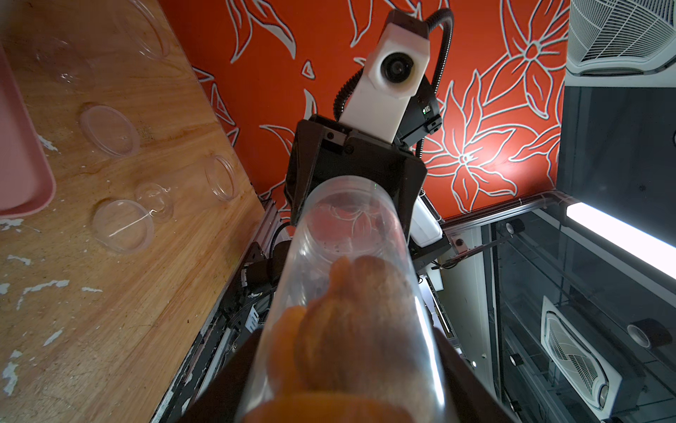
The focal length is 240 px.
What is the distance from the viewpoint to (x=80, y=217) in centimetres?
26.4

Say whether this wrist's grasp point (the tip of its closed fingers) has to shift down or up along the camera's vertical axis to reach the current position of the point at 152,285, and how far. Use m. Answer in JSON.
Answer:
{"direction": "down", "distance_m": 0.052}

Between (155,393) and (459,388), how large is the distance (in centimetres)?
37.7

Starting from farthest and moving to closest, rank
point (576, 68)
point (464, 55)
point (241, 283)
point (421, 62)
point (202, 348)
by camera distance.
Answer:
point (576, 68) → point (464, 55) → point (241, 283) → point (202, 348) → point (421, 62)

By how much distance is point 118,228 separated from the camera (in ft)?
0.98

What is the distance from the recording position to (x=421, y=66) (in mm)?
173

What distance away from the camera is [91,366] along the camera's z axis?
237 millimetres

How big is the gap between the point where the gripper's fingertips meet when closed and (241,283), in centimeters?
46.5

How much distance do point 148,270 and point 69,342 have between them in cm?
10.1

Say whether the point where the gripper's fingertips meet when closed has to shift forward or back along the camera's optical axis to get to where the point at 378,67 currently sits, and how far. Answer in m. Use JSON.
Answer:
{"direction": "forward", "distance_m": 0.083}

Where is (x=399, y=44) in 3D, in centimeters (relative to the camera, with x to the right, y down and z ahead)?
(4.1, -10.8, 17.0)

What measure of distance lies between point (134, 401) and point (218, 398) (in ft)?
1.06

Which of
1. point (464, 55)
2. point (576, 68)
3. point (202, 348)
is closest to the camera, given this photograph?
point (202, 348)

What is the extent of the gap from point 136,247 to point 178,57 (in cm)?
41.9

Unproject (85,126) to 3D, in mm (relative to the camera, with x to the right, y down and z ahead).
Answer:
(-319, -91, 292)

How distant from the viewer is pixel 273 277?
1.682ft

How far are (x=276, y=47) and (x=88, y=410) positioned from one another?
697mm

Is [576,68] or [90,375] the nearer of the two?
[90,375]

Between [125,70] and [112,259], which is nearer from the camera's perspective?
[112,259]

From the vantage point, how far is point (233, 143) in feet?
2.38

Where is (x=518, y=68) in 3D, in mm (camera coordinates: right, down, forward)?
(485, -351, 648)

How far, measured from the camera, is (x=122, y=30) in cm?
39.2

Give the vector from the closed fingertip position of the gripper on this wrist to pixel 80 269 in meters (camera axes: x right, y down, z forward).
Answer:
(-0.278, 0.014, 0.155)

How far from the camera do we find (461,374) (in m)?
0.07

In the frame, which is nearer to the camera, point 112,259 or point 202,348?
point 112,259

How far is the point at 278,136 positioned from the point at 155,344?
1.820ft

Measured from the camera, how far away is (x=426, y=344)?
107 mm
